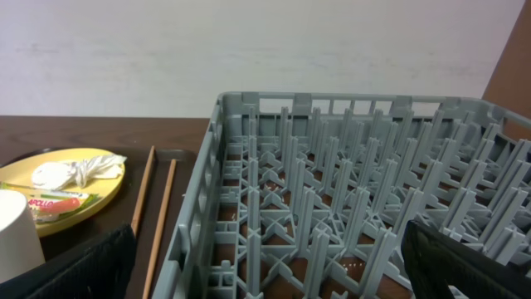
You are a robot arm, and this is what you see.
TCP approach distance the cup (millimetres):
100
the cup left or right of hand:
left
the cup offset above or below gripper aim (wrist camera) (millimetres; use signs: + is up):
-105
